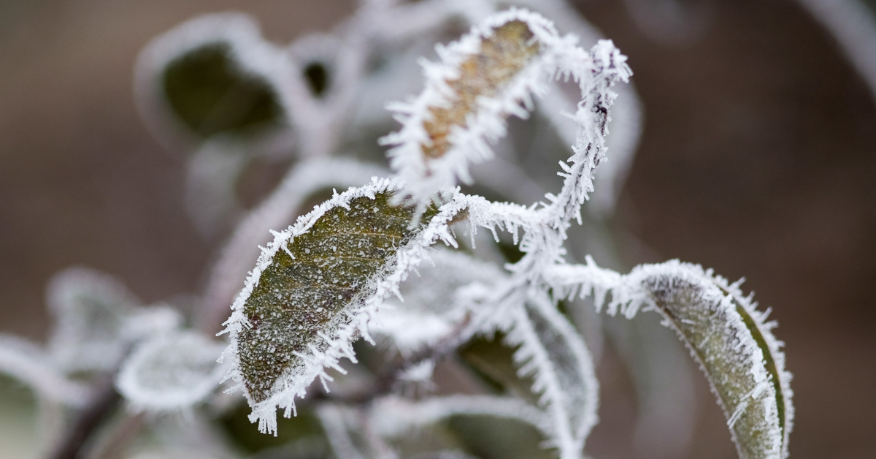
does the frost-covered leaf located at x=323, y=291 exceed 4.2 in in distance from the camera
Yes.

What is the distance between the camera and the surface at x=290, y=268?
About 5.3 in.

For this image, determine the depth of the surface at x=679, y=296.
About 5.9 in.

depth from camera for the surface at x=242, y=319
About 5.3 in.

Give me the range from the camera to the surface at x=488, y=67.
About 4.7 in.

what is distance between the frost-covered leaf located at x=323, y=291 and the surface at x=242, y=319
About 0.5 in.

